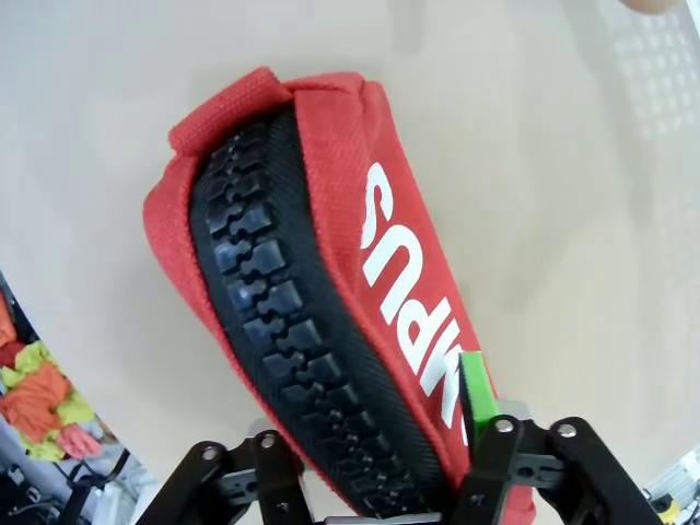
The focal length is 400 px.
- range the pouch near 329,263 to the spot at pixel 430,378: 8.6 cm.
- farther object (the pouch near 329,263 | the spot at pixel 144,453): The spot at pixel 144,453.
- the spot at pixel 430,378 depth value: 14.0 cm.
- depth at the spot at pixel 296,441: 7.9 cm.
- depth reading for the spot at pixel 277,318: 7.1 cm.
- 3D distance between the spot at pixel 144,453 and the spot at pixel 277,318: 20.9 cm.
